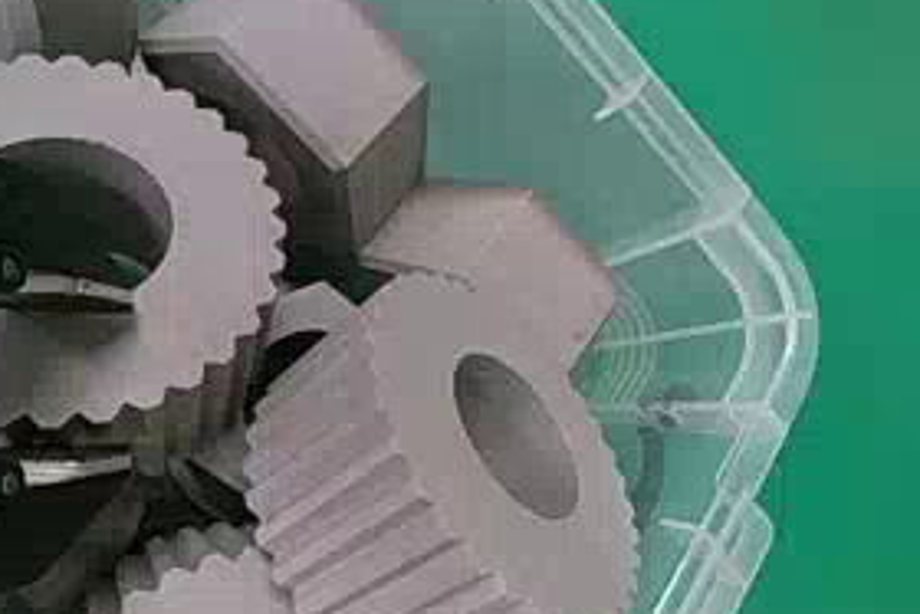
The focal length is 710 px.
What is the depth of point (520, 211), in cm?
24.1
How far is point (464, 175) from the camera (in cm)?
27.0
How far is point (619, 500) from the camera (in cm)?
20.3
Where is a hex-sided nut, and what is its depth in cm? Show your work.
Pixel: (484, 234)
Opposite edges: (401, 204), (609, 308)
Span in the image = √((609 - 401)² + (308 - 204)²) = 233 px
Physical span ≈ 8.5 cm
Depth = focal length · physical span / span in the image = 710 · 8.5 / 233 = 25.9 cm
